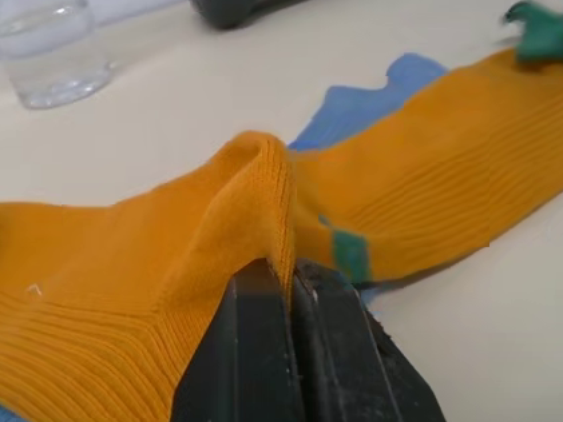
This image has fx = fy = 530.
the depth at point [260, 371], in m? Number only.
0.062
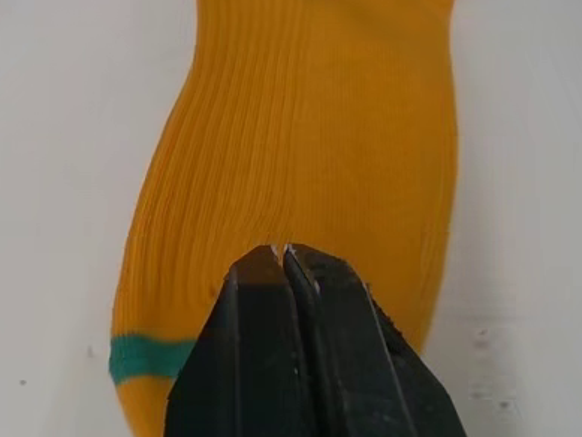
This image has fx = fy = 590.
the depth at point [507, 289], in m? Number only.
0.114
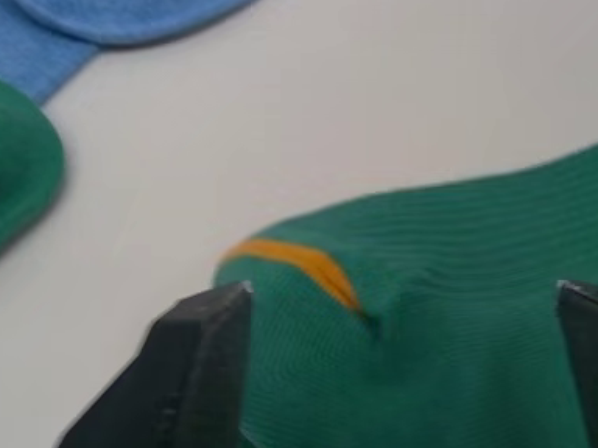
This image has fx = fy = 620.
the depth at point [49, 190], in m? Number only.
0.148
